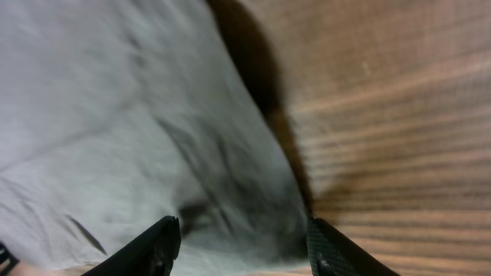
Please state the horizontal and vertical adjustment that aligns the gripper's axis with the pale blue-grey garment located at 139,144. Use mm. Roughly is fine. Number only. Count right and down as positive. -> [-44, -25]
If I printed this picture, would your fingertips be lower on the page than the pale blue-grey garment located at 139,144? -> yes
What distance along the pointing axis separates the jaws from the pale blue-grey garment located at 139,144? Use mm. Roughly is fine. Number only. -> 22
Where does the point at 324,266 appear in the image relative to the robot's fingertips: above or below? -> below
